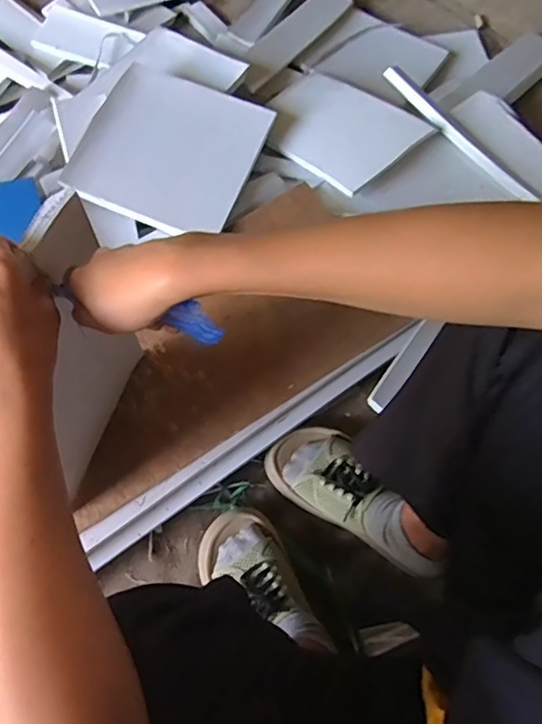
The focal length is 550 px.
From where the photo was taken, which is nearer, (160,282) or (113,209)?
(160,282)

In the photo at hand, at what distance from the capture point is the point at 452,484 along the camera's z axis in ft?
1.532

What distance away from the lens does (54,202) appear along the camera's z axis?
0.378 m

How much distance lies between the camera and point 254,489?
674 millimetres

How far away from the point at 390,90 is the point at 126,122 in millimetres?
365

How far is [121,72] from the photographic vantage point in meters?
0.750

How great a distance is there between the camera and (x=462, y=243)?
0.279 m

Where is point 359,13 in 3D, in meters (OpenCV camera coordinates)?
(0.129, -0.541, 0.945)

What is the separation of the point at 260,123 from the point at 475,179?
29.4 cm

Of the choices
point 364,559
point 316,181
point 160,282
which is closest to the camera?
point 160,282

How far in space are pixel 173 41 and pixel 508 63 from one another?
0.525 meters

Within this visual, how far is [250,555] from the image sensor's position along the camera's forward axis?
601 millimetres

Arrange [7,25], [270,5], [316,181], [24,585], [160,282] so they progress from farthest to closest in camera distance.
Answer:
[270,5] > [7,25] > [316,181] > [160,282] > [24,585]

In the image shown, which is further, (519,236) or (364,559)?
(364,559)

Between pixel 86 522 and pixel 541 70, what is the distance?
38.34 inches

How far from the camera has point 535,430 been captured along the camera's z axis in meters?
0.396

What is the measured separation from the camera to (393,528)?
1.901ft

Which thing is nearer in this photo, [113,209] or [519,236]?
[519,236]

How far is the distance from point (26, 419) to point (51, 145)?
22.52 inches

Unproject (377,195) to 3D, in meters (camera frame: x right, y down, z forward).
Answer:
(0.130, -0.210, 0.760)

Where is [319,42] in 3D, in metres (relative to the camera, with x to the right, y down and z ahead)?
(0.069, -0.516, 0.970)

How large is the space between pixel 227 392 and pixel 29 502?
0.400 m

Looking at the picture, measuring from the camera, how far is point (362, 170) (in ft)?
2.462
